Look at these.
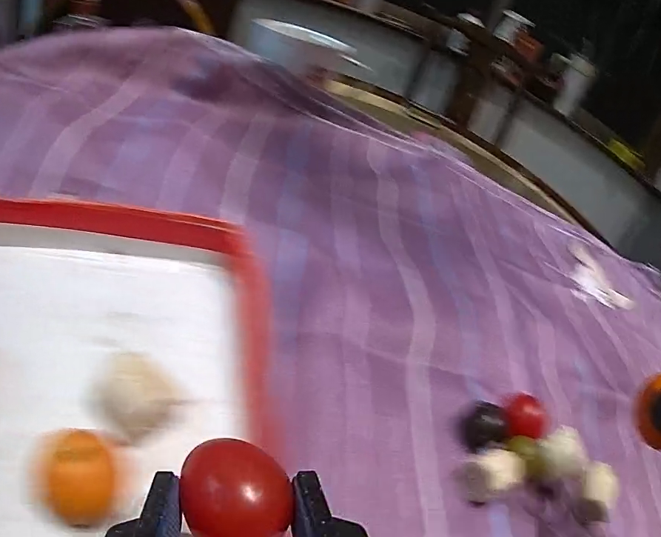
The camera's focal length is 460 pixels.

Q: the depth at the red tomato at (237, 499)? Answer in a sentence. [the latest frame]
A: It's roughly 4 in from the lens.
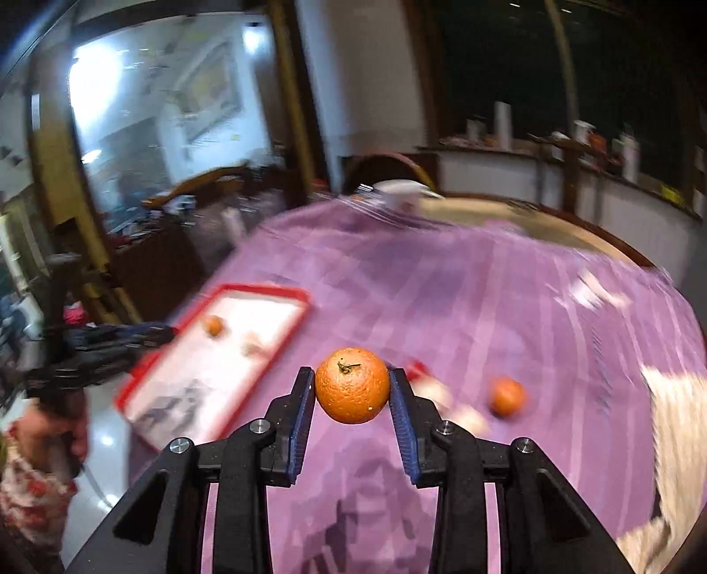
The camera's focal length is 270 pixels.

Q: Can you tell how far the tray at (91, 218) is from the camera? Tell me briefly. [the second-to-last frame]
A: Approximately 9 in.
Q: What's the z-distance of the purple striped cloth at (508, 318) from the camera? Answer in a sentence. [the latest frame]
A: It's 12 in away.
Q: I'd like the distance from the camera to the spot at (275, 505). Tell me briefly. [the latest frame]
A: Close to 7 in.
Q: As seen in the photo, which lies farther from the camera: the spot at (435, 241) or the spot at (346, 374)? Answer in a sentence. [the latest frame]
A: It would be the spot at (435, 241).
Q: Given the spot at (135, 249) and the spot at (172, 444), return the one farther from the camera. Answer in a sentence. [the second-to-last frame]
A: That's the spot at (135, 249).
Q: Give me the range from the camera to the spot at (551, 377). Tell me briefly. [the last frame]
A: Maybe 9 in.
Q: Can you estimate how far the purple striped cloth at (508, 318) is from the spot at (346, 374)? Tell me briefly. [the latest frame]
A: Looks like 11 in.
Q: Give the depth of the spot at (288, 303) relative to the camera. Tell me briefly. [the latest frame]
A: Looks like 17 in.
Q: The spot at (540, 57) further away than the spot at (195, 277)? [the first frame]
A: Yes
